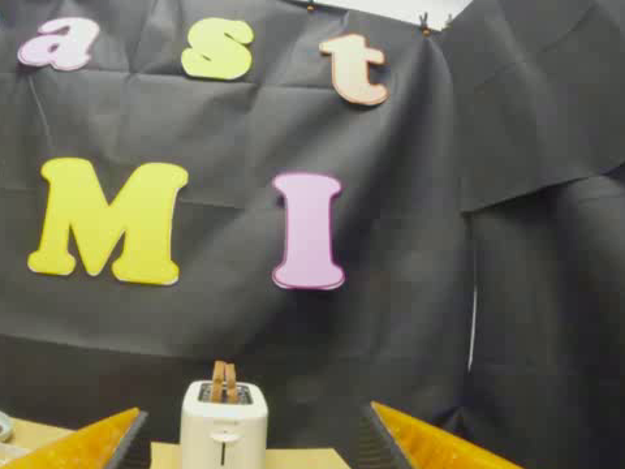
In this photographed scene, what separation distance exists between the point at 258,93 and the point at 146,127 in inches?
11.94

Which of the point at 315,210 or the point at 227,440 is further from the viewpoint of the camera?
the point at 315,210

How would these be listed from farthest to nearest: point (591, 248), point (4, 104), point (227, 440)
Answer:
point (4, 104) → point (591, 248) → point (227, 440)

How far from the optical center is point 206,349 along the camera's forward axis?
82.3cm

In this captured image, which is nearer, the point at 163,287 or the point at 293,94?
the point at 163,287

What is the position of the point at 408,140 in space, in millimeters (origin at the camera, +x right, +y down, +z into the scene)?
(263, -292, 1093)

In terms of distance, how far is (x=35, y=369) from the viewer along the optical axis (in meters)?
0.693

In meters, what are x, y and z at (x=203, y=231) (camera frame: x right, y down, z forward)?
(-0.234, -0.009, 0.889)

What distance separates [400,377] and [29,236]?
93.0cm

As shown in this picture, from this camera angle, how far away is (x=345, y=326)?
0.934 m

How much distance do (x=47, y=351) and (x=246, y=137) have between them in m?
0.722

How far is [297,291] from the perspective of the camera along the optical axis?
0.919m

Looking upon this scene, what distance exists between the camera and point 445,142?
1104mm

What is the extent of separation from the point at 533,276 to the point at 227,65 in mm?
944

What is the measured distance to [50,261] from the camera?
30.01 inches

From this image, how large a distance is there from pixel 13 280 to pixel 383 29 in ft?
4.315

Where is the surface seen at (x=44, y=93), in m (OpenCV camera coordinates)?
(-0.654, -0.422, 0.839)

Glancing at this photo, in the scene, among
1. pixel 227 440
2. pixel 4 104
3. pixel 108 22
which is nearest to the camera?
pixel 227 440

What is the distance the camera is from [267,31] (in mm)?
1074

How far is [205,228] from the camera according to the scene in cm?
89.2

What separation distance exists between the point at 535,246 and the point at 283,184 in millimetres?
597

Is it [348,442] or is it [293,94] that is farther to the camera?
[293,94]

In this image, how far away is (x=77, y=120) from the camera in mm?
853
